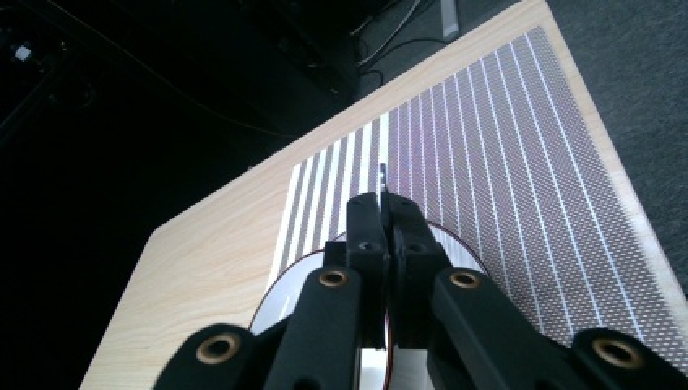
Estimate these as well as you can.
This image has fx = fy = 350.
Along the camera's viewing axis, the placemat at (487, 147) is two hundred sixty-one millimetres out.
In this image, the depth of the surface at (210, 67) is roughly one thousand four hundred twenty-three millimetres.
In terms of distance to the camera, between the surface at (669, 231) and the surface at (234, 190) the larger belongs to the surface at (669, 231).
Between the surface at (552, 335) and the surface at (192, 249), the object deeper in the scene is the surface at (192, 249).
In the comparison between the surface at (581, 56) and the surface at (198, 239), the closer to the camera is the surface at (198, 239).
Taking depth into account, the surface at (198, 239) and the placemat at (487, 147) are four hundred sixty-four millimetres apart.
